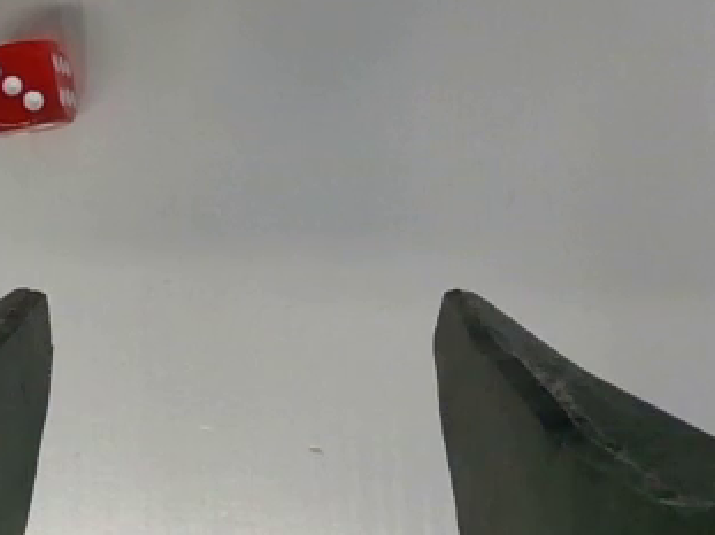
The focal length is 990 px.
depth of the red die at (26,86):
19 cm
measured depth of point (83,288):
21 cm
lens-to-point (460,462) distance:
14 cm
point (24,327) distance from lens:
12 cm
